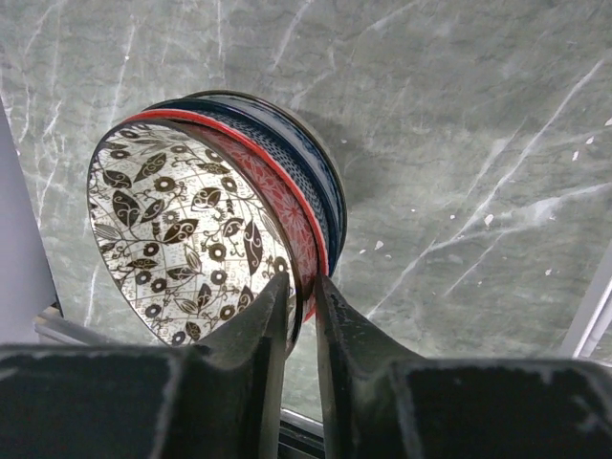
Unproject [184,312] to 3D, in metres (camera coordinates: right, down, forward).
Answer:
(-0.061, 0.040, 0.188)

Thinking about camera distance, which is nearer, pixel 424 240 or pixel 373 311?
pixel 424 240

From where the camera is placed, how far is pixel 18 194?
35.9cm

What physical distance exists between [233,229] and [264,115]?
0.061 meters

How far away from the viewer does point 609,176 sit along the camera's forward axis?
0.187 metres

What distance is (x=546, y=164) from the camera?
19.3 cm

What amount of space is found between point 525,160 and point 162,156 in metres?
0.181

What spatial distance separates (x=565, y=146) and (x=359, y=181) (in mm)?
108

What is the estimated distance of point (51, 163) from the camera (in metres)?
0.308

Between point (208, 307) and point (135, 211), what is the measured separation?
5.9 cm

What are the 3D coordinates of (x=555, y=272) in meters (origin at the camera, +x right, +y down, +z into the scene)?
(0.147, 0.024, 0.218)

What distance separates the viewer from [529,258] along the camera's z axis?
22.0 cm

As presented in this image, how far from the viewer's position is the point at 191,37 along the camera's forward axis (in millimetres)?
220

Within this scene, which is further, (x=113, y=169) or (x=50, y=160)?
(x=50, y=160)

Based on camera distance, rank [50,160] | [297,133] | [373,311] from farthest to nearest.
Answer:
[50,160] > [373,311] > [297,133]

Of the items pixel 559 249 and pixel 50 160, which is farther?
pixel 50 160

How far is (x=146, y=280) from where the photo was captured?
189 millimetres

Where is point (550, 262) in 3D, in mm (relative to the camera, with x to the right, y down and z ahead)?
(143, 18, 217)

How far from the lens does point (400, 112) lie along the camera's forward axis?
0.668ft

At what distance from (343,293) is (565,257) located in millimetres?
140

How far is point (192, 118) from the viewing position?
13.3 cm

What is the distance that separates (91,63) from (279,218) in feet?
0.702

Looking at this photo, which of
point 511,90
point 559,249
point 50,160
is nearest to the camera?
point 511,90
